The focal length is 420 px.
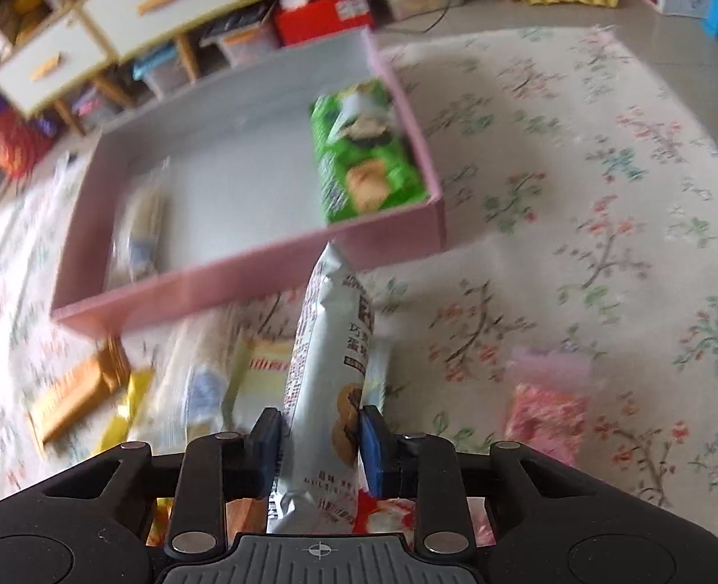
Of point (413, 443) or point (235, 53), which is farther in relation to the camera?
point (235, 53)

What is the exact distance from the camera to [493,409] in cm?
18.0

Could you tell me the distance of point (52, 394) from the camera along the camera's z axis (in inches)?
8.94

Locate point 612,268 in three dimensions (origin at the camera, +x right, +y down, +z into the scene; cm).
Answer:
(13.1, -1.3, 19.5)

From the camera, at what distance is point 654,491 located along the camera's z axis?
14.2 cm

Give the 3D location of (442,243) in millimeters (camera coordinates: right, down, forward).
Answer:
(43, -25, 218)

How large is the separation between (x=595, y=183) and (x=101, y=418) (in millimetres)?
328

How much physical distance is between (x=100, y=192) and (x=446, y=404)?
0.289 m

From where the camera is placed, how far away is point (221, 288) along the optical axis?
0.221 m

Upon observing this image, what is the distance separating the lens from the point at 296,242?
19.8cm

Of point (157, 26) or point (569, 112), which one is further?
point (157, 26)

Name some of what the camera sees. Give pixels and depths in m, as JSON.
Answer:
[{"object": "green packet", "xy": [364, 151], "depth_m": 0.216}, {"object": "silver-white packet", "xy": [326, 365], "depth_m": 0.121}]

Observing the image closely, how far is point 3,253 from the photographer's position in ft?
1.143

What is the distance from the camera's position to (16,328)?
0.283 m

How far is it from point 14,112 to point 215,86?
1.220 metres

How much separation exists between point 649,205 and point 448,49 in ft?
0.665

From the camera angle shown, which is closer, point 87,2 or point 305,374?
point 305,374

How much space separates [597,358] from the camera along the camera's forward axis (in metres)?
0.178
